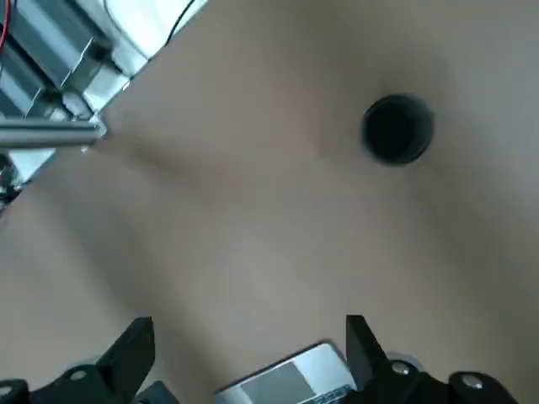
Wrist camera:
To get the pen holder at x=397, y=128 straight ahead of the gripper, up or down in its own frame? Move up.
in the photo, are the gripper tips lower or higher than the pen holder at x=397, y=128 The gripper tips are lower in the photo.
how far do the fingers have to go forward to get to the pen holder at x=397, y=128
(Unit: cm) Close to 34.6 centimetres.
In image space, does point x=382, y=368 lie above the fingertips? No.
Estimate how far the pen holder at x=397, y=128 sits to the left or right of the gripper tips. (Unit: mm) Around 197 millimetres to the right.
